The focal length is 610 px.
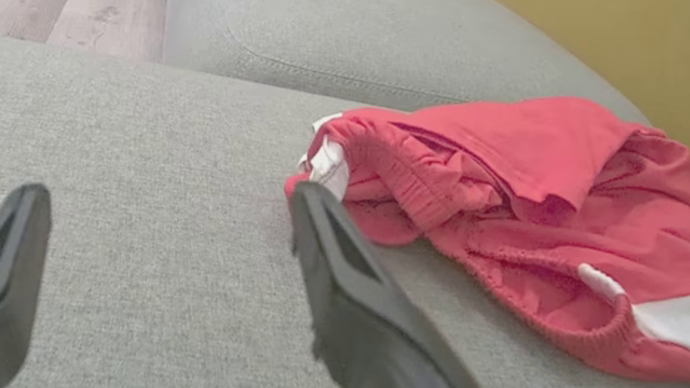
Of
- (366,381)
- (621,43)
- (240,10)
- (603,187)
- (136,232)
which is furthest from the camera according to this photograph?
(621,43)

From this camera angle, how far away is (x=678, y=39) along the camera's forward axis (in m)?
0.903

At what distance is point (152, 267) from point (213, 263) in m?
0.027

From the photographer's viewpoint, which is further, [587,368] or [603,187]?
[603,187]

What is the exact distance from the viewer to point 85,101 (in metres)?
0.329

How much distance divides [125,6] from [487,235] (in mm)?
1480

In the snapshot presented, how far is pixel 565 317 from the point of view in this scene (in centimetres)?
29.9

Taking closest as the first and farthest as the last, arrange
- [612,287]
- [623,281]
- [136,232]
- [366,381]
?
[366,381]
[136,232]
[612,287]
[623,281]

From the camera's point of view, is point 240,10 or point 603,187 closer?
point 603,187

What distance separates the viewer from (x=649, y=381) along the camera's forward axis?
29.7 centimetres

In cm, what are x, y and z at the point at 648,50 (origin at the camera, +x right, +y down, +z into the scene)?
(39.6, -19.6, 94.4)

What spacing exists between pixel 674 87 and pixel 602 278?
27.67 inches

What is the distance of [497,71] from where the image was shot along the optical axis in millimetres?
754

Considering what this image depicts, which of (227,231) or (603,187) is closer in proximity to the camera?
(227,231)

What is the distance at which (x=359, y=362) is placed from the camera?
87 mm

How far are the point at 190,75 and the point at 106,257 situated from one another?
0.741 feet

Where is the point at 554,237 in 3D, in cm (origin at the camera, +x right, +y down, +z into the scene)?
(9.6, 2.0, 33.1)

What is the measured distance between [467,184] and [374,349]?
8.78 inches

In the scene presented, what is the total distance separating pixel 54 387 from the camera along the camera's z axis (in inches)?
7.14

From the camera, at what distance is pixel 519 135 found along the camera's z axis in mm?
350

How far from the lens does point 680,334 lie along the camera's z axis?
0.305m

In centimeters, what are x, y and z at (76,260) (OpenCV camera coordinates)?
(-10.3, 2.7, 22.4)
